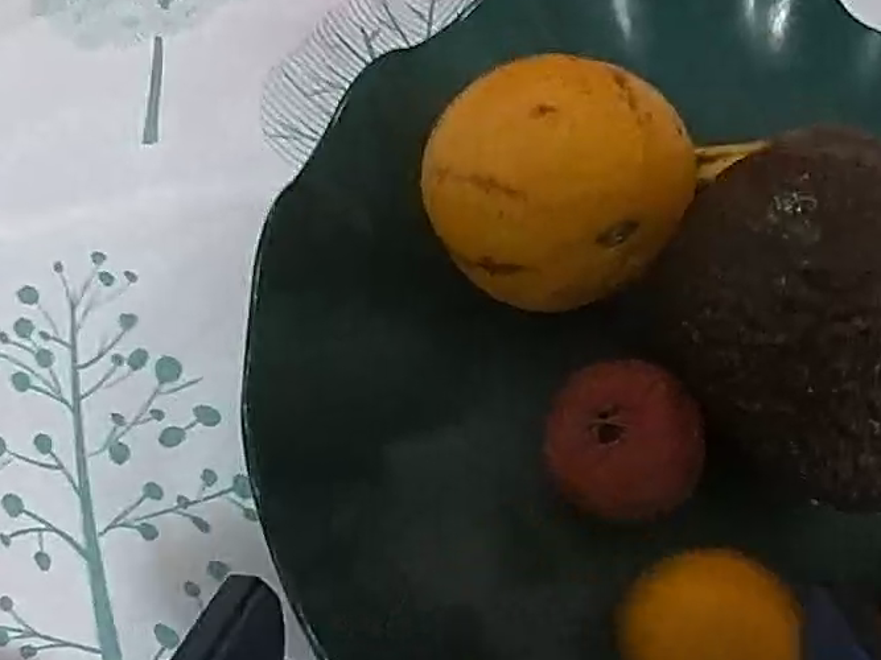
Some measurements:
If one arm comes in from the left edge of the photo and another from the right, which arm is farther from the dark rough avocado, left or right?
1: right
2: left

2

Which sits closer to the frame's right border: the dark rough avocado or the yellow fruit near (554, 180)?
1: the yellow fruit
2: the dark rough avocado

2

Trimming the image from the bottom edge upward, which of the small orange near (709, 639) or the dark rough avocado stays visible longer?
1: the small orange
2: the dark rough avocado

2

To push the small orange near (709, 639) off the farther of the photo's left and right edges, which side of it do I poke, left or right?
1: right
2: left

1

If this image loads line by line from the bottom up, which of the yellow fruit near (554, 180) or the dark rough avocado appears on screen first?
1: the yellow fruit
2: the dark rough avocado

2

